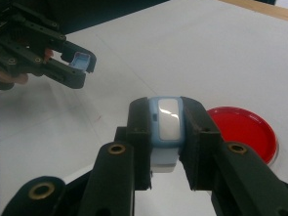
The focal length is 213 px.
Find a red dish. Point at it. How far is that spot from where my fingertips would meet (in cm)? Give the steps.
Where the fingertips would meet: at (161, 119), depth ≈ 11.2 cm
Red dish: at (246, 130), depth ≈ 20.5 cm
Ahead = object depth - fingertip depth = 20.5 - 11.2 = 9.3 cm
Right of the fingertips ≈ 9.0 cm
Down from the fingertips ≈ 1.7 cm
Total distance = sqrt(ahead^2 + right^2 + down^2) = sqrt(9.3^2 + 9.0^2 + 1.7^2) = 13.1 cm
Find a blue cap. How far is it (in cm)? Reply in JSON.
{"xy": [81, 60], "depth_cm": 22.7}
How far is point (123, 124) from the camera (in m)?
0.250
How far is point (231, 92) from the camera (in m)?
0.265
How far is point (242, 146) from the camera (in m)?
0.073
